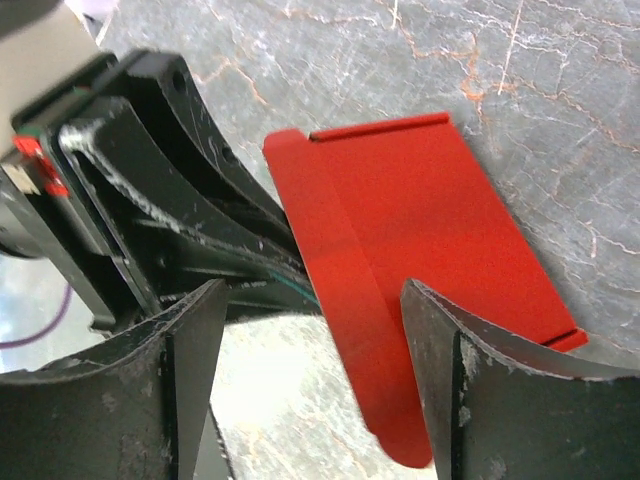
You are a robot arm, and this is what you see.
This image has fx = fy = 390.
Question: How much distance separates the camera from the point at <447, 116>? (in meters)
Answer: approx. 0.21 meters

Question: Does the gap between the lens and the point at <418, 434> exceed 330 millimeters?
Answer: no

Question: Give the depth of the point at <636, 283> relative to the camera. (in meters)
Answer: approx. 0.17 meters

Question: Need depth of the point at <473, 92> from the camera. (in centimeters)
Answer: approx. 22 centimeters

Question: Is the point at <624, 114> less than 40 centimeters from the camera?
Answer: yes

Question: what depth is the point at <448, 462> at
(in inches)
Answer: approx. 4 inches

